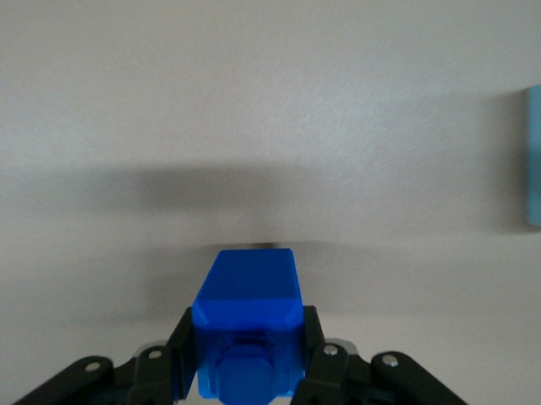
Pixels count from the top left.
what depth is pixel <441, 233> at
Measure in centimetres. 22.3 centimetres, roughly.
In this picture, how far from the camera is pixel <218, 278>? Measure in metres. That's 0.162 metres.
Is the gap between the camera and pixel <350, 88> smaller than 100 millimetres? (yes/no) No
